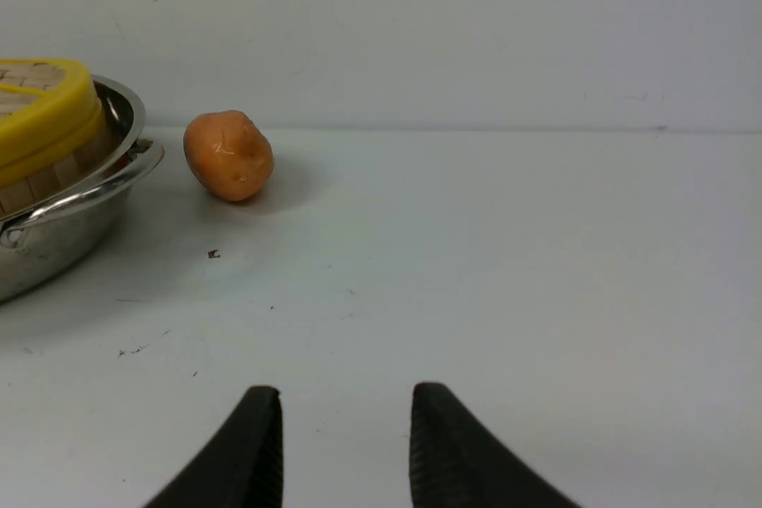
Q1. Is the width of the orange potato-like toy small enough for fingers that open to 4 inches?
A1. Yes.

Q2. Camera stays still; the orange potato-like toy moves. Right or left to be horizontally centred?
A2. Right.

